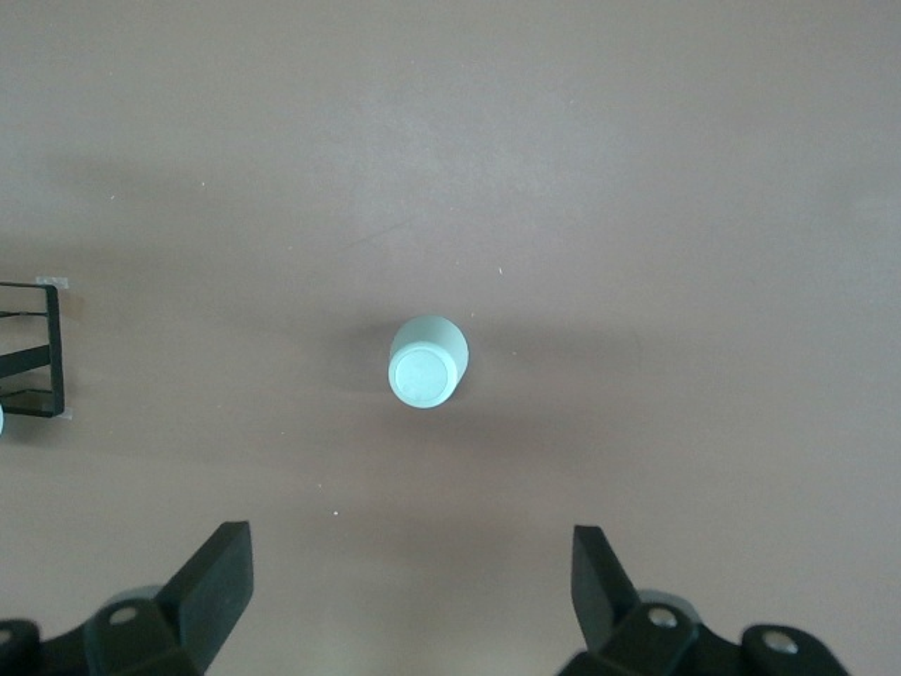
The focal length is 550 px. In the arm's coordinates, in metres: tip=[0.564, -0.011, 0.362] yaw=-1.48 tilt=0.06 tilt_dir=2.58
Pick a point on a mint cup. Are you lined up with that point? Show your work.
Mint cup: at (427, 364)
Spot straight below the gripper: (448, 358)
Offset right in the image ≈ -0.017 m
Offset up in the image ≈ -0.003 m
Image right, in the arm's axes = (cos(yaw), sin(yaw)) = (cos(-1.48), sin(-1.48)) = (0.091, -0.996)
Image up, in the arm's axes = (-sin(yaw), cos(yaw)) = (0.996, 0.091)
Move = offset right × image right + offset up × image up = -0.017 × (0.091, -0.996) + (-0.003) × (0.996, 0.091) = (-0.005, 0.017) m
New position = tip + move = (0.564, -0.011) + (-0.005, 0.017) = (0.559, 0.006) m
Distance to move = √((-0.005)² + 0.017²) = 0.018 m
Lined up (within 0.02 m)? 0.018 < 0.02, so yes
